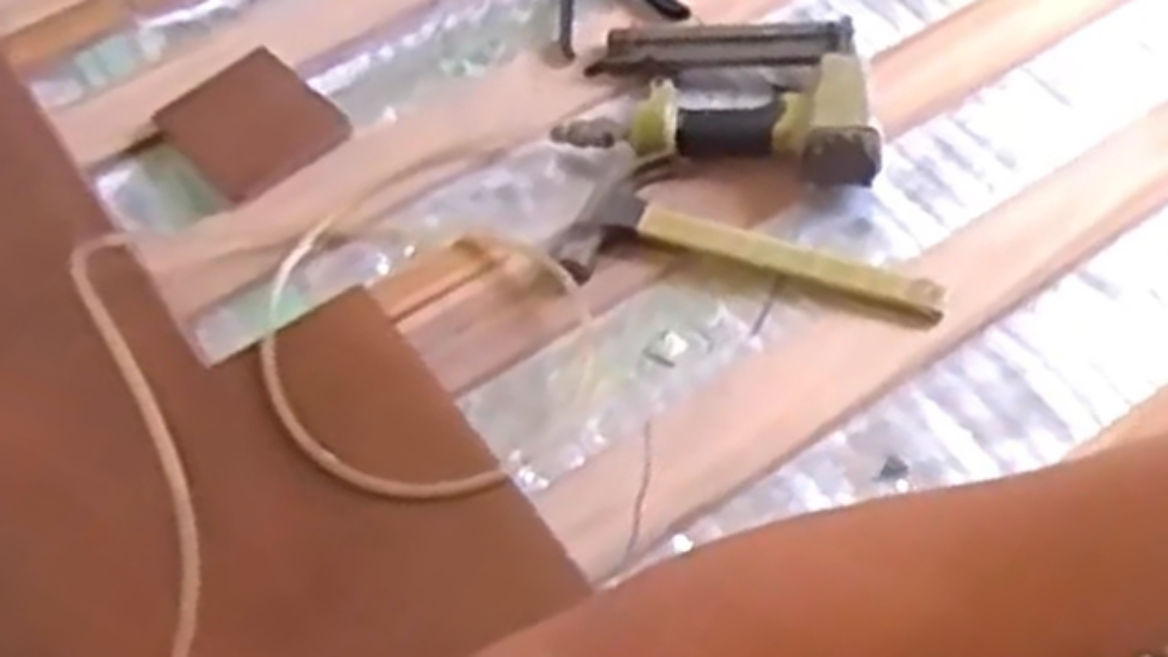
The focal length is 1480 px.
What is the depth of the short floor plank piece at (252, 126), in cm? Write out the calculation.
Edge pixels: (190, 168), (316, 89)
Actual size ~ 12.4 cm
Size in pixels = sqrt((316 - 190)**2 + (168 - 89)**2) = 149 px
Distance = focal length * actual size / size in pixels = 1480 * 12.4 / 149 = 123.2 cm
